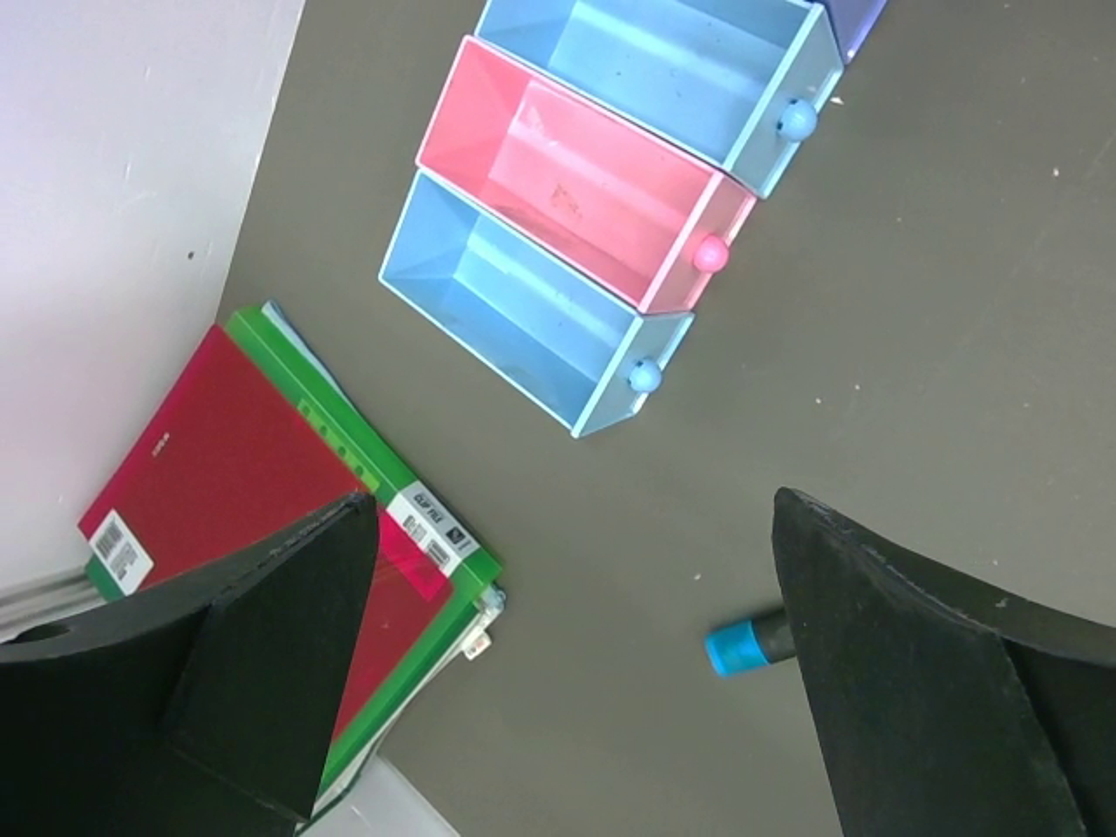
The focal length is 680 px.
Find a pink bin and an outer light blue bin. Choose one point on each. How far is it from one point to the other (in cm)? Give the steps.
Pink bin: at (637, 213), depth ~ 40.5 cm
Outer light blue bin: at (564, 340), depth ~ 43.9 cm
Offset across the image ~ 8.4 cm
Depth offset = 43.9 - 40.5 = 3.4 cm
Total distance = sqrt(offset across the image**2 + depth offset**2) = sqrt(8.4**2 + 3.4**2) = 9.1 cm
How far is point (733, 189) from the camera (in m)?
0.336
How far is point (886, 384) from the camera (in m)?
0.355
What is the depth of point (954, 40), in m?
0.321
